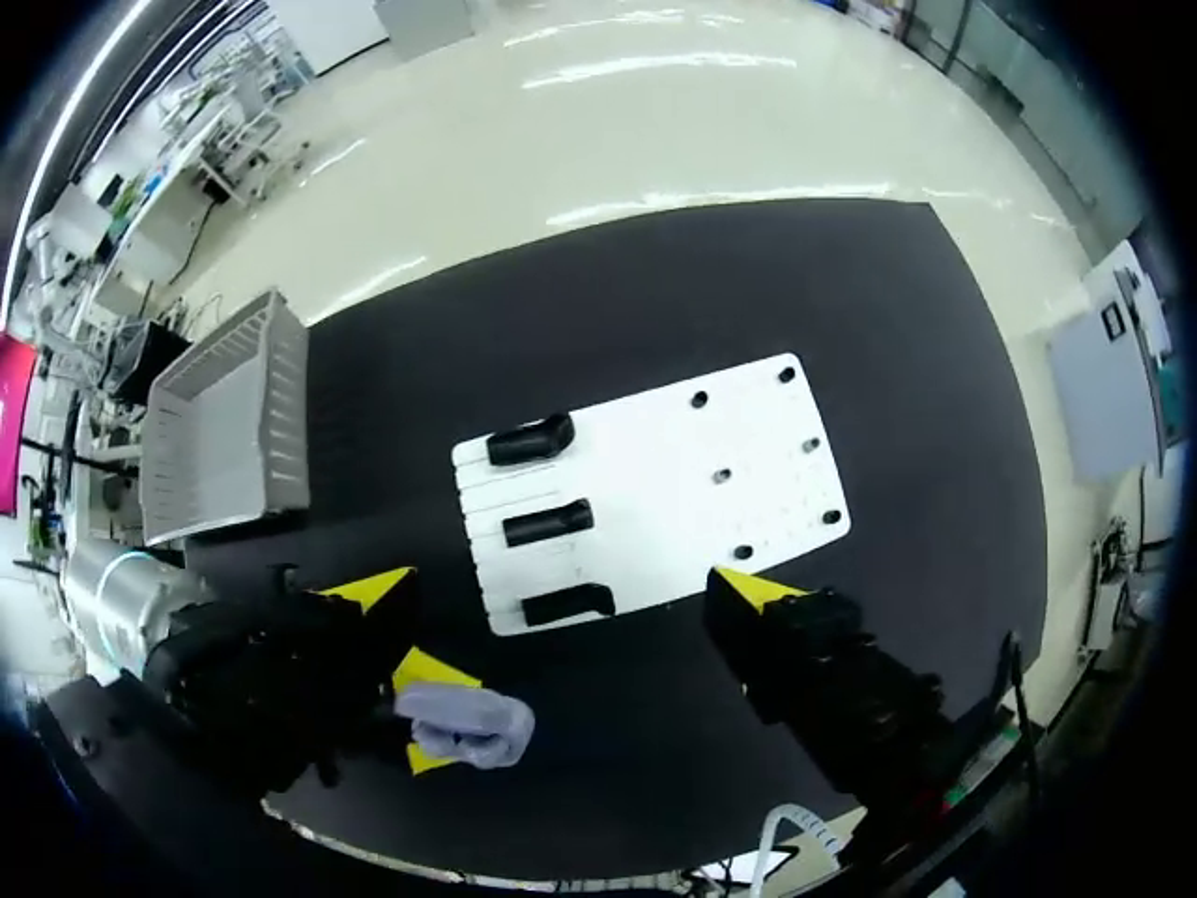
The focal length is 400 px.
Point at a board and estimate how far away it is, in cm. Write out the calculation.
Pixel: (653, 468)
Edge pixels: (622, 397), (677, 599)
Size in pixels = sqrt((677 - 622)**2 + (599 - 397)**2) = 209 px
Physical size ~ 15.9 cm
Depth = focal length * physical size / size in pixels = 400 * 15.9 / 209 = 30.4 cm
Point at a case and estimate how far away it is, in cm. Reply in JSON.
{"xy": [466, 728], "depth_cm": 10.8}
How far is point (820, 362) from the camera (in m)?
0.295
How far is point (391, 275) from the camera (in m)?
1.343
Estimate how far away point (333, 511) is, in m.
0.320
